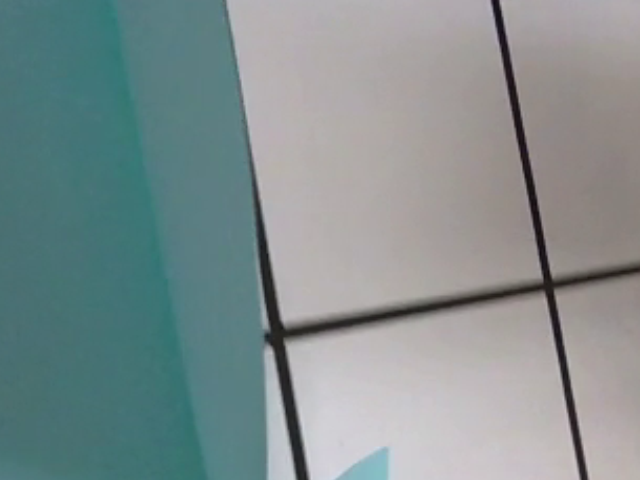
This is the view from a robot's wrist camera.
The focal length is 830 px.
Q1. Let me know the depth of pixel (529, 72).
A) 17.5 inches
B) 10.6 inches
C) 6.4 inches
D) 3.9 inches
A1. B) 10.6 inches

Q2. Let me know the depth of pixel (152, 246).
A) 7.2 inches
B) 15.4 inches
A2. A) 7.2 inches

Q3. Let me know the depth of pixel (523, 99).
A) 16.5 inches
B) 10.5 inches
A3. B) 10.5 inches

